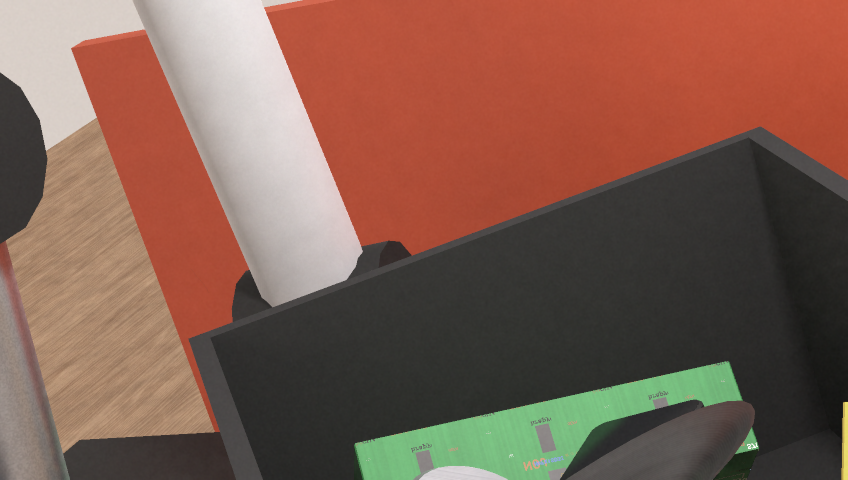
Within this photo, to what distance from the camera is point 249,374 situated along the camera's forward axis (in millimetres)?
1450

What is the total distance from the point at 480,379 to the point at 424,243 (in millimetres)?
467

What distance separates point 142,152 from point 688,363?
708 mm

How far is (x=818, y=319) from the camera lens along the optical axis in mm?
1472

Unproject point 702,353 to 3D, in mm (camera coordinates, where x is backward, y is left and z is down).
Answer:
(-1511, -186, 76)

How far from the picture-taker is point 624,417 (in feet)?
4.304

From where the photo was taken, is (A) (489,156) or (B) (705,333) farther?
(A) (489,156)

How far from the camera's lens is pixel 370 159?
1930 mm

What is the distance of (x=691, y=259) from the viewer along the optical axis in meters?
1.492

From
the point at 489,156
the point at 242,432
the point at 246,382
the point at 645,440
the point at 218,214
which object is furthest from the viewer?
the point at 218,214

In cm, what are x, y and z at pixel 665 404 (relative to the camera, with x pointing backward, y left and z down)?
(-133.3, -14.2, 9.7)

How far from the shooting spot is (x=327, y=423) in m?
1.470

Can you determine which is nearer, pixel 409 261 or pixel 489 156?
pixel 409 261

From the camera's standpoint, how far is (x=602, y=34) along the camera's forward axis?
1770mm

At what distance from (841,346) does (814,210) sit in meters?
0.104

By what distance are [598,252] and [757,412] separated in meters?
0.165

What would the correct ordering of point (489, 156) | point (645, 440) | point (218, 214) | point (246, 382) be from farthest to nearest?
point (218, 214) → point (489, 156) → point (246, 382) → point (645, 440)

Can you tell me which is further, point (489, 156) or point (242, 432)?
point (489, 156)

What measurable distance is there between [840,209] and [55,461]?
2.019 feet

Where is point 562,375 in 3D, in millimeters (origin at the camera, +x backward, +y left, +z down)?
(-1495, -92, 90)

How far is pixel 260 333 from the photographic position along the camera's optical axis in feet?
4.740

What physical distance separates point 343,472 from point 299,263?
18.5 cm

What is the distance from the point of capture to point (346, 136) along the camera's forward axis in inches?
76.02
